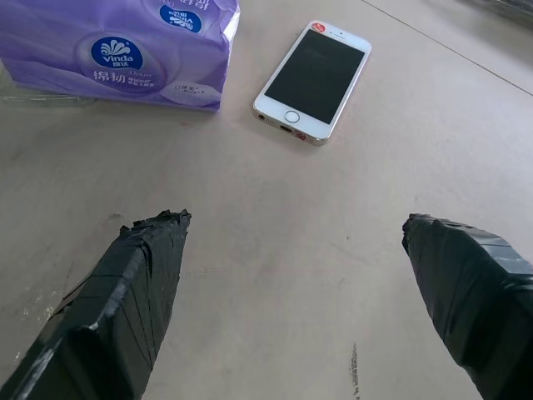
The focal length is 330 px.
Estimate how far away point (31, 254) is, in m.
0.162
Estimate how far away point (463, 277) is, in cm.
7.1
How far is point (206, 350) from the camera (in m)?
0.150
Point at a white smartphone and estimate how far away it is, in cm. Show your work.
Position in the image: (302, 100)
Edge pixels: (281, 64), (347, 97)
Apparent span = sqrt((347 - 281)**2 + (97 - 64)**2) = 74 px
True span ~ 5.4 cm
Distance = focal length * true span / apparent span = 330 * 5.4 / 74 = 24.1 cm
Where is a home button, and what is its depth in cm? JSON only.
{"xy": [293, 117], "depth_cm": 21.9}
